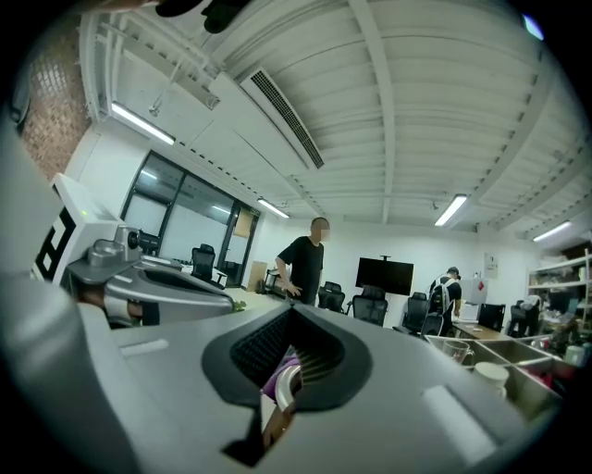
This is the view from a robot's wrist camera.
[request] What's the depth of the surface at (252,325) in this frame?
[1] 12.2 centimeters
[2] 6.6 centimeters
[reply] 2
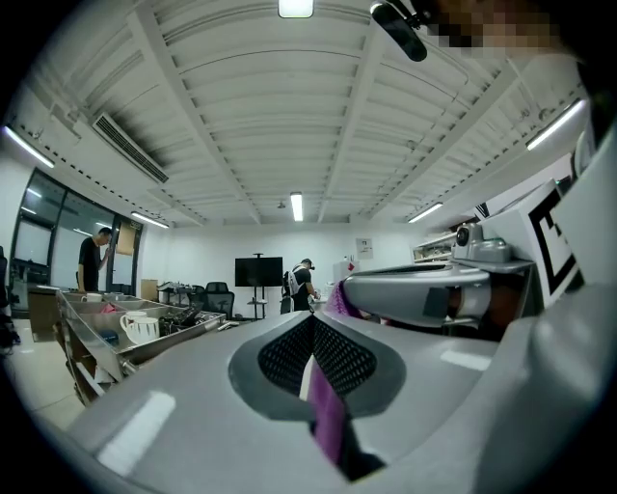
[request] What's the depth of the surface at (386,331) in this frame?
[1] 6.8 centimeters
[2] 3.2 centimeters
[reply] 1
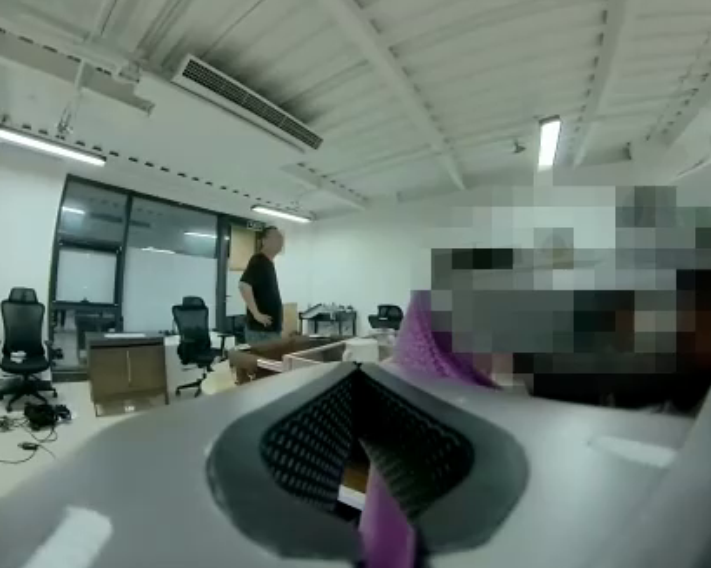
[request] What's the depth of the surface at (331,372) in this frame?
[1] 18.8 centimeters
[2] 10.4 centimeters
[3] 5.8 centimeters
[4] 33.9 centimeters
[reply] 2
